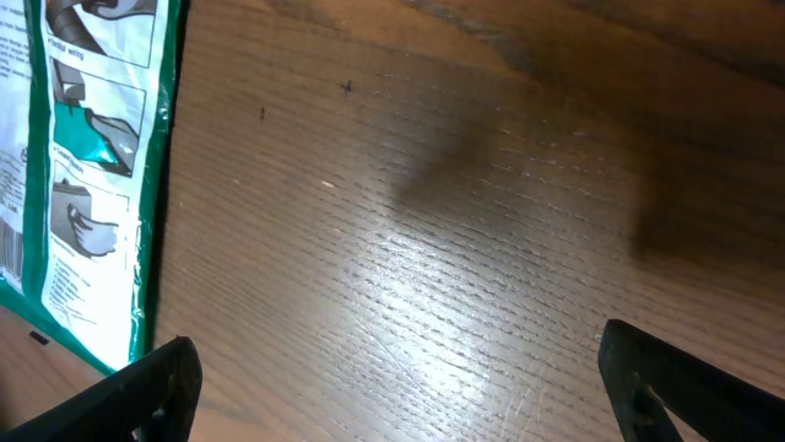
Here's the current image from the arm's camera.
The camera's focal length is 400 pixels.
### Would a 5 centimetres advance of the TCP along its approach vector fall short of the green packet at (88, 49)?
yes

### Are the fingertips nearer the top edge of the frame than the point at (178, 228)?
no

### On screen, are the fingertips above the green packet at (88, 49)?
no

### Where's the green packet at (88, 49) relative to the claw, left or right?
left

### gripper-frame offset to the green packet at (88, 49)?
12.0 centimetres to the left; 6.7 centimetres up; 9.8 centimetres forward

